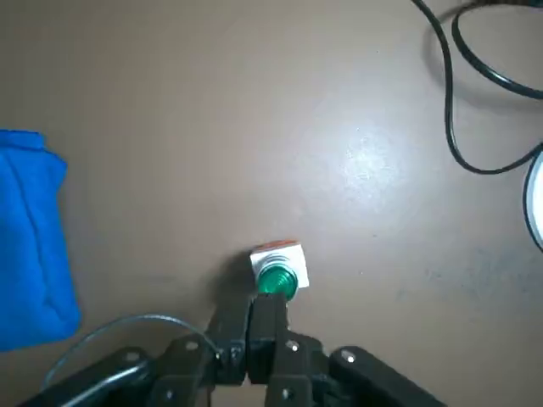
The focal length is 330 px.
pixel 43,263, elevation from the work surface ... 2.4 centimetres
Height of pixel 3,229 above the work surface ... 3.0 centimetres
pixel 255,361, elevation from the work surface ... 16.5 centimetres
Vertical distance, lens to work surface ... 27.1 centimetres
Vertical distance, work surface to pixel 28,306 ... 3.0 centimetres
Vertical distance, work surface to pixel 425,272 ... 0.0 centimetres
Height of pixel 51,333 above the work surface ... 2.2 centimetres
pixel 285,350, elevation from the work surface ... 17.6 centimetres
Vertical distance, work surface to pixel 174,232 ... 0.0 centimetres
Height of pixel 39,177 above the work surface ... 2.0 centimetres
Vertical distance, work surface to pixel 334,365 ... 17.7 centimetres
